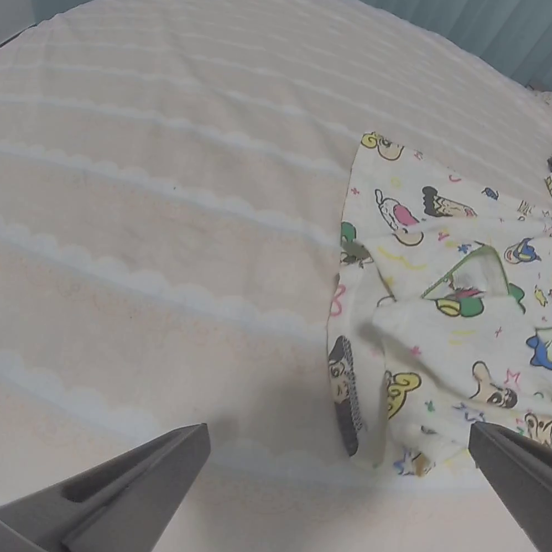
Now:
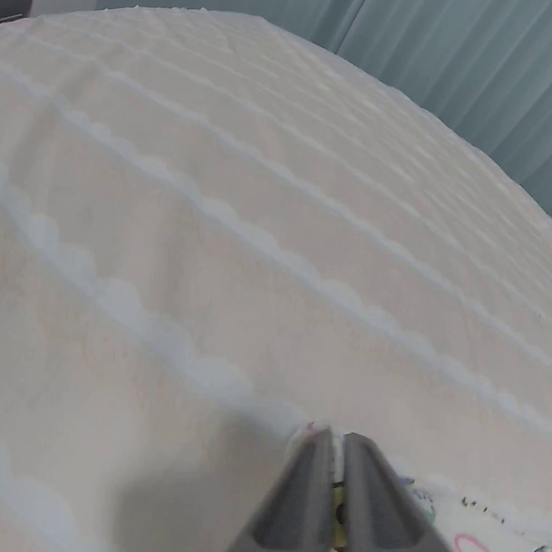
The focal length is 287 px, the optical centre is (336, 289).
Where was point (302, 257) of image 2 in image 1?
[345, 96]
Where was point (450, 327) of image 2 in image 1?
[420, 120]
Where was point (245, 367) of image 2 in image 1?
[343, 124]
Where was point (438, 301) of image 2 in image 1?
[411, 111]
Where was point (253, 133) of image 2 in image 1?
[290, 51]
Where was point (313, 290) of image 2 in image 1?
[355, 105]
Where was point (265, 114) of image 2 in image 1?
[287, 40]
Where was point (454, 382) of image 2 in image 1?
[426, 137]
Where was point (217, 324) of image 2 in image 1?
[327, 114]
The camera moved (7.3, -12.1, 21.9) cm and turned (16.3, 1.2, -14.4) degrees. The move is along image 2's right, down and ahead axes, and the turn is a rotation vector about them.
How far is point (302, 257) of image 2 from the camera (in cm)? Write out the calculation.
In image 1: (345, 96)
Lens distortion: too large to triangulate
Depth by eye ≈ 16.5 cm
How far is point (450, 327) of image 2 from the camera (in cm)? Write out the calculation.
In image 1: (420, 120)
Lens distortion: too large to triangulate
Depth by eye ≈ 19.3 cm
